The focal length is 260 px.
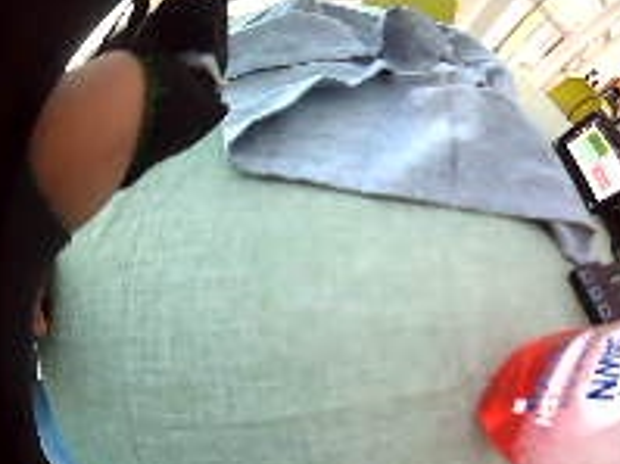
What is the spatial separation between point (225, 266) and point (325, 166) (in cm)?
8.8

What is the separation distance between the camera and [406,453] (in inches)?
3.58

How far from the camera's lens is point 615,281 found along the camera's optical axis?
107mm

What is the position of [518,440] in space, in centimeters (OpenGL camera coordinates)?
(8.6, -9.2, -5.7)

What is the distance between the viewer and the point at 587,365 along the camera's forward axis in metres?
0.048

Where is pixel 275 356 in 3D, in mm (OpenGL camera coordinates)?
(-20, -59, -117)

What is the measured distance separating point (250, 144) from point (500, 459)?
0.890 ft

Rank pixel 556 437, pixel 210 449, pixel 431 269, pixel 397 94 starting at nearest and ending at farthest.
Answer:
1. pixel 556 437
2. pixel 210 449
3. pixel 431 269
4. pixel 397 94

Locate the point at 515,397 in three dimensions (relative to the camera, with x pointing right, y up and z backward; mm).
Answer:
(96, -79, -76)

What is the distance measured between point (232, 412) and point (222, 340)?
0.036m

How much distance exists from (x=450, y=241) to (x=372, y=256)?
0.058 m

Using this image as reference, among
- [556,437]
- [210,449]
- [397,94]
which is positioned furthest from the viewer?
[397,94]

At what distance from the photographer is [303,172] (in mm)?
168

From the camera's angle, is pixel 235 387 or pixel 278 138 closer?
pixel 235 387

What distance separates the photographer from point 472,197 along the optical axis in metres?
0.167

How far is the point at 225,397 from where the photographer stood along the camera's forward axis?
0.106m

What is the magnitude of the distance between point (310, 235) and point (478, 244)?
11.8cm

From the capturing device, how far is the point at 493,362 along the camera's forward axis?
4.47 inches

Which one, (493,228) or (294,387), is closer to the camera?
(294,387)

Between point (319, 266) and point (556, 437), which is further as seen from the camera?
point (319, 266)

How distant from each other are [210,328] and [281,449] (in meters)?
0.070

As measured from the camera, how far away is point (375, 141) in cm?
18.6

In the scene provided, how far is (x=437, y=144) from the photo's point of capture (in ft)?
0.546
